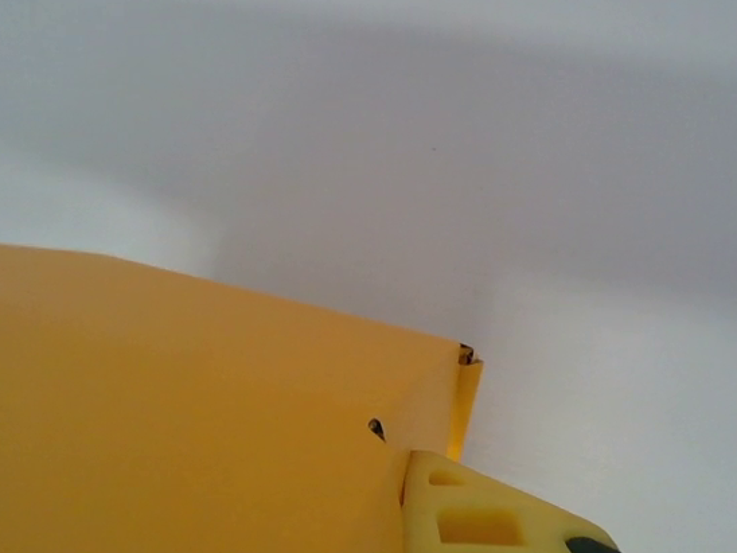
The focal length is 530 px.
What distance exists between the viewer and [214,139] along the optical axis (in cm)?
28.6

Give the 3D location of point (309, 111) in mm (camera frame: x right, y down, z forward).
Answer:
(-31, -87, 278)

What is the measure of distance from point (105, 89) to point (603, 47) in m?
0.27

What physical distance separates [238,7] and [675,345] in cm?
28.9

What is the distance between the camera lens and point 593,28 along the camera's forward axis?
10.07 inches

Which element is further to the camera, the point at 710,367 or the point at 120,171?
the point at 120,171

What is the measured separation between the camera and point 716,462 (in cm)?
19.9

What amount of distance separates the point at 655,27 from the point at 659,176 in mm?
79

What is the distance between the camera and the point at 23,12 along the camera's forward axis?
0.34 meters

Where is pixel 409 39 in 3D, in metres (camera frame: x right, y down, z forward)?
(0.022, -0.125, 0.276)

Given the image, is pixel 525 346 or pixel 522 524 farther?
pixel 525 346

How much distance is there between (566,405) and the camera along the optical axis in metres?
0.22

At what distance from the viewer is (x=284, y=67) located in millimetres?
288

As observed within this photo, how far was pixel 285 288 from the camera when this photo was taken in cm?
25.6

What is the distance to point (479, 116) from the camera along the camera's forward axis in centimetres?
25.7

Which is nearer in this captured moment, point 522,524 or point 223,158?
point 522,524

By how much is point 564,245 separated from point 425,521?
189 mm
